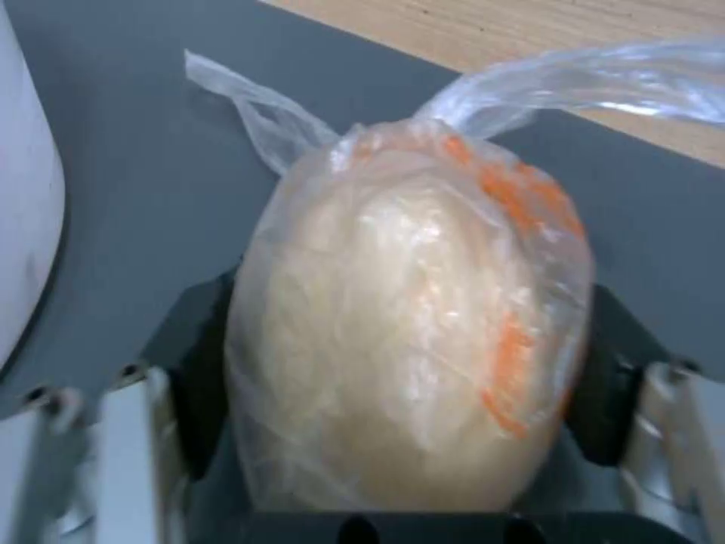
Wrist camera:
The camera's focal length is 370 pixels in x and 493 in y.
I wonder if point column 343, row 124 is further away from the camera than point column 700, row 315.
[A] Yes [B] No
[A] Yes
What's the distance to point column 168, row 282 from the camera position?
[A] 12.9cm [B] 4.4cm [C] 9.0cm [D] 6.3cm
[A] 12.9cm
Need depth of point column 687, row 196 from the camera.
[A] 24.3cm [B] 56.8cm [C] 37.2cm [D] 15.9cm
[D] 15.9cm
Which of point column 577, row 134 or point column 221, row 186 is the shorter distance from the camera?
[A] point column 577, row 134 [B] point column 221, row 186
[B] point column 221, row 186
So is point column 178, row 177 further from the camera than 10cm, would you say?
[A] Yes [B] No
[A] Yes
